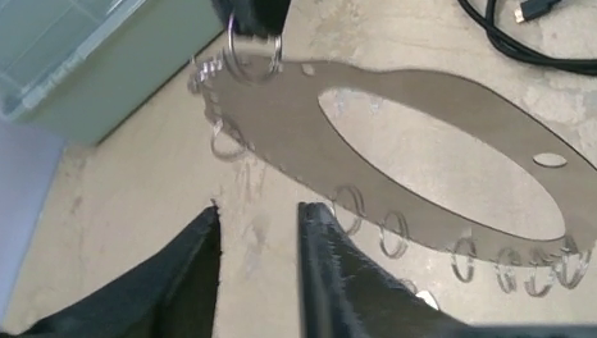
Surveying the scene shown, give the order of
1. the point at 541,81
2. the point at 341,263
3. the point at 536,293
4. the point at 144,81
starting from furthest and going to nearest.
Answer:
the point at 144,81 → the point at 541,81 → the point at 536,293 → the point at 341,263

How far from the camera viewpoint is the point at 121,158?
63.1cm

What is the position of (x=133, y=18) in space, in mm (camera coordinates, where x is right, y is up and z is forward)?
(-166, 152, 544)

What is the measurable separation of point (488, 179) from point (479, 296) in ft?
0.253

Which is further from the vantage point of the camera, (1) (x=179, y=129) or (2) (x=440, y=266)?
(1) (x=179, y=129)

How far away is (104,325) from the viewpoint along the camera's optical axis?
0.239 feet

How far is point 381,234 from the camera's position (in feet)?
1.310

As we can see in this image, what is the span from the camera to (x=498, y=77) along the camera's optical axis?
399mm

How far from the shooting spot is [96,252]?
0.580 meters

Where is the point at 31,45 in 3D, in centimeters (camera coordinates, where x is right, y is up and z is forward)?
(-27.1, 12.6, 54.6)

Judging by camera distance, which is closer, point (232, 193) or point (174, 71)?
point (232, 193)

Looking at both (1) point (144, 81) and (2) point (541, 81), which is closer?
(2) point (541, 81)

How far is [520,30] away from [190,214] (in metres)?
0.328

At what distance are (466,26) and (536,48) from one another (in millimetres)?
63

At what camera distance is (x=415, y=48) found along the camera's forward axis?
17.93 inches

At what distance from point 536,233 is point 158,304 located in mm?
306

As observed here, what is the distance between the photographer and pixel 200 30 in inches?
23.66

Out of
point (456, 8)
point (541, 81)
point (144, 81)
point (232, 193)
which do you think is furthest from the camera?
point (144, 81)

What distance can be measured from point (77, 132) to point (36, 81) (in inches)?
3.31

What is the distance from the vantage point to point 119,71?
23.36 inches

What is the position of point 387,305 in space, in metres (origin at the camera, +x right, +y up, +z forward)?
(0.013, -0.020, 0.085)

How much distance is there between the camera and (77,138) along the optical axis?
64.3 cm

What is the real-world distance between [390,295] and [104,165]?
60.4 cm
